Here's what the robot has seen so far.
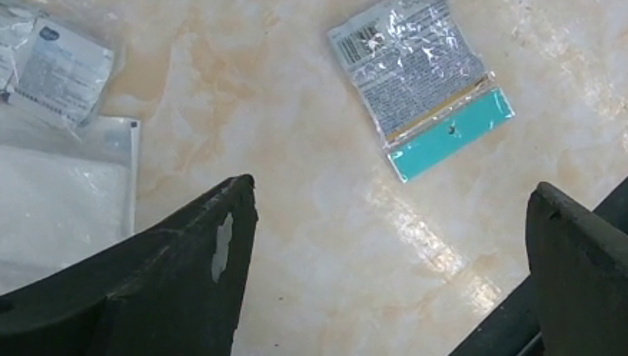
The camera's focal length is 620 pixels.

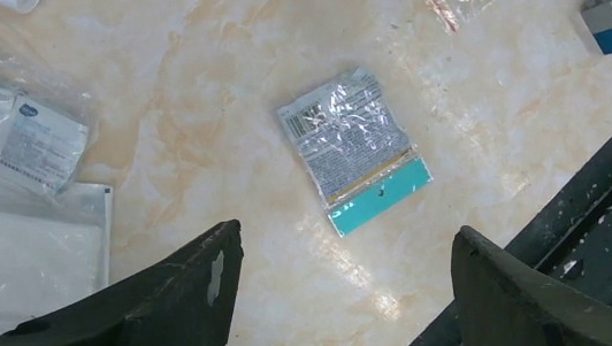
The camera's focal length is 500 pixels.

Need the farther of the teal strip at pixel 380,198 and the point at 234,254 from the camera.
teal strip at pixel 380,198

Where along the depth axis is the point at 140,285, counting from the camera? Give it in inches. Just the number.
3.8

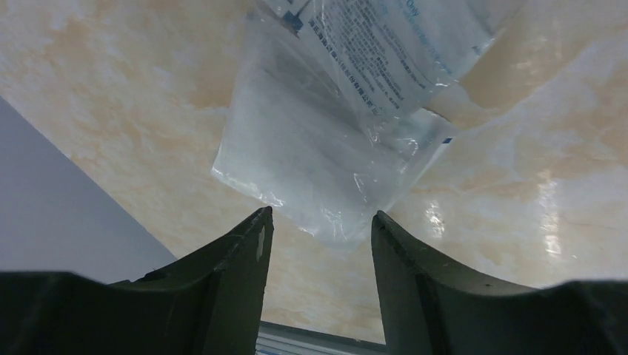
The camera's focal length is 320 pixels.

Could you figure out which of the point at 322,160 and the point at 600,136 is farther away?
point at 322,160

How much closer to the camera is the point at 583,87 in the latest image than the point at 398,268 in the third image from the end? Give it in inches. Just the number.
10.7

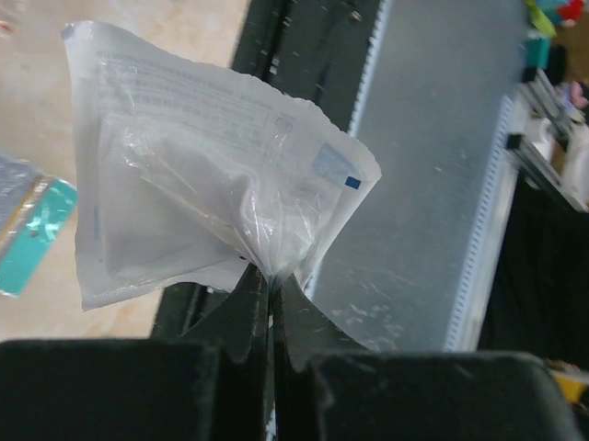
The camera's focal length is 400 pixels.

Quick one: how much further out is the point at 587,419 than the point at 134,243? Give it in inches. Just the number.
25.9

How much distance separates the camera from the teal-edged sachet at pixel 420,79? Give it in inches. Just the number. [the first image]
13.6

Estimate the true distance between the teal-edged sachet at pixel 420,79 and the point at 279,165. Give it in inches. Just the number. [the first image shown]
3.7

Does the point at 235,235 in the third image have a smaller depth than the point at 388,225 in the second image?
Yes

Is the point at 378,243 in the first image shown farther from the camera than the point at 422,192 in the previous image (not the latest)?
Yes

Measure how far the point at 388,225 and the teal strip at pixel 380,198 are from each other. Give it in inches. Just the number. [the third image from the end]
0.9

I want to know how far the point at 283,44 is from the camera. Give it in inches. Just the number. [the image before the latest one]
5.0

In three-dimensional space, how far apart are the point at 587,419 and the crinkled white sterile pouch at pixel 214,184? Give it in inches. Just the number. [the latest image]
38.2

